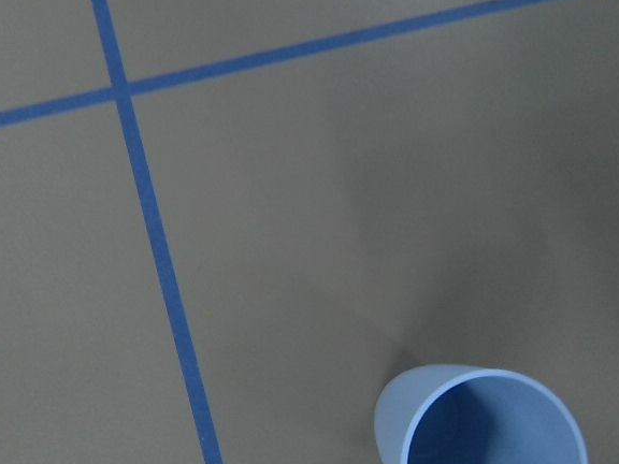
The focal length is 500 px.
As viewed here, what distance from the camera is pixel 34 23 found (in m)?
0.325

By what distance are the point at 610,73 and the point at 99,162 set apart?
35.5 centimetres

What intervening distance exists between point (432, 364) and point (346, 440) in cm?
7.1

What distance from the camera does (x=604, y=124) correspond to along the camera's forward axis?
1.147 feet

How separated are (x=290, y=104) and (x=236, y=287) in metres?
0.125

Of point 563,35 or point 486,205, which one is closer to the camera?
point 486,205

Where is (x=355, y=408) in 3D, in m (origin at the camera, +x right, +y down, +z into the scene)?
(0.028, 0.108, 0.304)

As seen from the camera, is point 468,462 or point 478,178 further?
point 478,178

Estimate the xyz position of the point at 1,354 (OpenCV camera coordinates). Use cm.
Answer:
(-18.2, 7.3, 29.1)

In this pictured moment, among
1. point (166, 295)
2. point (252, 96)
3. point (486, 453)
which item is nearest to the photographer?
point (486, 453)

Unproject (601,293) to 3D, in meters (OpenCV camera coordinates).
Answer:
(0.191, 0.040, 0.330)

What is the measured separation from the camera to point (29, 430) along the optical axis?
286 mm

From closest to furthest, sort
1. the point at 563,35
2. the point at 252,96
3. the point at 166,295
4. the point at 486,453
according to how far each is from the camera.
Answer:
the point at 486,453 < the point at 166,295 < the point at 252,96 < the point at 563,35

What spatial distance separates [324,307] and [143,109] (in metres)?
0.173

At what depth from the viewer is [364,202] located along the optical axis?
1.068 feet

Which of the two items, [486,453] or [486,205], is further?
[486,205]

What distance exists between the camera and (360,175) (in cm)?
32.8

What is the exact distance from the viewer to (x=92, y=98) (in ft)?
1.052

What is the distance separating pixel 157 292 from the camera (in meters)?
0.305

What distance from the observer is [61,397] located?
11.42 inches

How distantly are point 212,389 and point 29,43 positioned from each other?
0.828 feet

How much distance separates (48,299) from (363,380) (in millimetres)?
197

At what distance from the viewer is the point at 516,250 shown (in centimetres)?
32.9
